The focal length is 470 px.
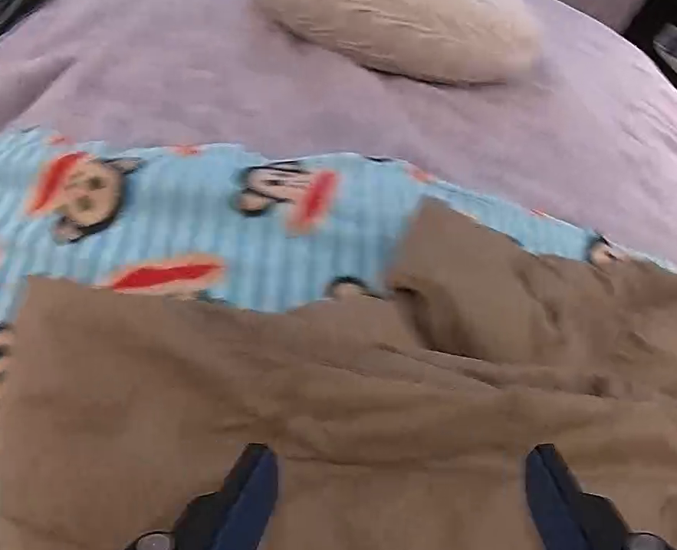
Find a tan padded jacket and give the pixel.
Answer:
[396,386]

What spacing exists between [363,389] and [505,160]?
0.32 m

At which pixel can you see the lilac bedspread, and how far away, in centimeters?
(549, 127), 49.6 centimeters

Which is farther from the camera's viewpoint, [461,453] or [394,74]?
[394,74]

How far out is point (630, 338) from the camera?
9.99 inches

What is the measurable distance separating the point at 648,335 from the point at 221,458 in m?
0.26

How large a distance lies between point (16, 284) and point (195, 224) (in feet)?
0.40

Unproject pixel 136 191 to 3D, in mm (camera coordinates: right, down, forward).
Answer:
(-133, -57, 288)

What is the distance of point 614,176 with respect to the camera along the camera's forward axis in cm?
48.0

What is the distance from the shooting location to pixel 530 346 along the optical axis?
9.00 inches

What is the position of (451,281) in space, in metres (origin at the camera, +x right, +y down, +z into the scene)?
(0.058, 0.003, 0.239)

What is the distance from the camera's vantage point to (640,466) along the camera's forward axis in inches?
8.23

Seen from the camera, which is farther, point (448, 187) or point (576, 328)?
point (448, 187)

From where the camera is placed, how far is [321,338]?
21.0cm

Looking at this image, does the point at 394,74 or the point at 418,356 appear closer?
the point at 418,356

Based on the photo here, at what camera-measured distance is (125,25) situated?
0.44 metres

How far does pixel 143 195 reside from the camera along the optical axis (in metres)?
0.29

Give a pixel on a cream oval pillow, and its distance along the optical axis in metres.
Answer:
[396,4], 0.413 metres

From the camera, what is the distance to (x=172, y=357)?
19.4cm

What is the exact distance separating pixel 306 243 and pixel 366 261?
0.04 meters
